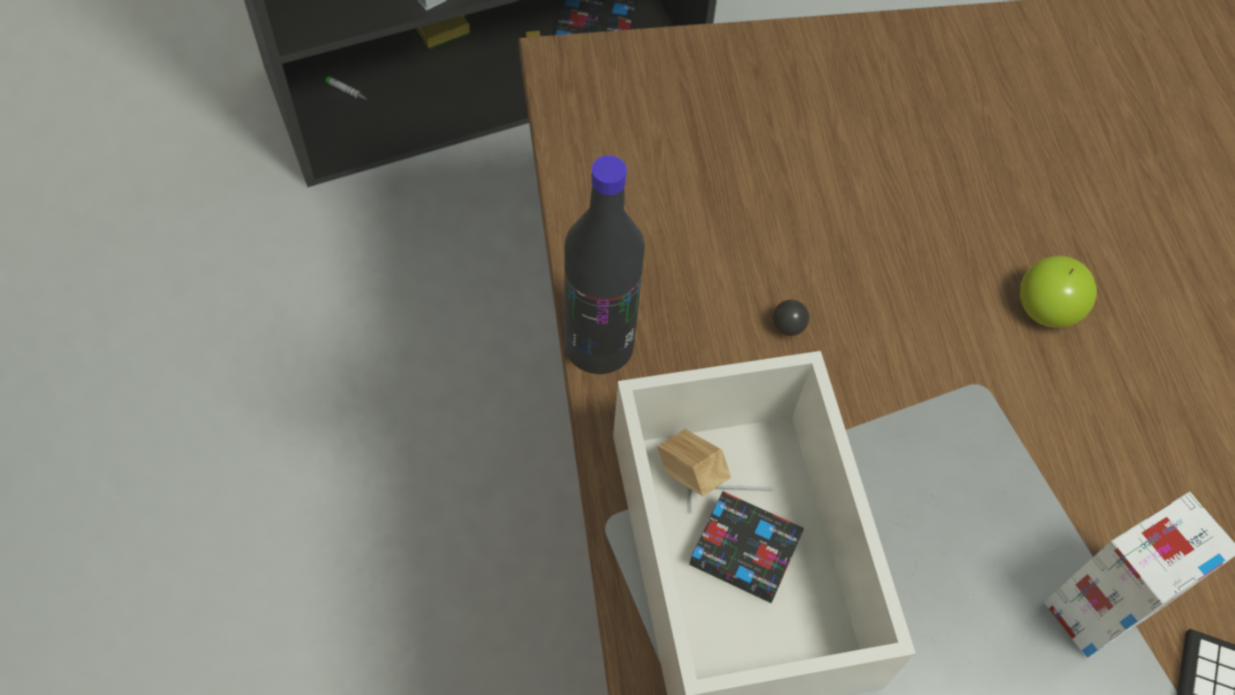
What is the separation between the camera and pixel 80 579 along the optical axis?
1816 millimetres

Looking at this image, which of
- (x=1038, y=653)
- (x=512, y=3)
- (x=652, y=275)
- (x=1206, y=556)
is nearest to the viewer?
(x=1206, y=556)

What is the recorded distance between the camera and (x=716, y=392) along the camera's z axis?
1182 mm

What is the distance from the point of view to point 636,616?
1.157m

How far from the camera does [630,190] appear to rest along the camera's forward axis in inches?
55.53

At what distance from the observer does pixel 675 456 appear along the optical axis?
3.888 feet

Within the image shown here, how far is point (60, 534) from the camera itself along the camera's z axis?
184.9 centimetres

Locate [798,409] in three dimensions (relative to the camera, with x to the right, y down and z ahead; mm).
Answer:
(185, 64, 1237)

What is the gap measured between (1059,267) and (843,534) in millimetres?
399

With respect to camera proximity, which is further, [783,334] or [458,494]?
[458,494]

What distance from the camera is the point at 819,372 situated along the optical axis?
3.806ft

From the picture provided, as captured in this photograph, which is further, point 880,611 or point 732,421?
point 732,421

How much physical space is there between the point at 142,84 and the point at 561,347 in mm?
1392

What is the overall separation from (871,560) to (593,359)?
36.0cm

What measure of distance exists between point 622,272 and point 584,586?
840 mm

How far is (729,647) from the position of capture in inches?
44.96

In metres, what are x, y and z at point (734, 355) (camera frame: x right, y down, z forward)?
(0.126, 0.009, 1.305)
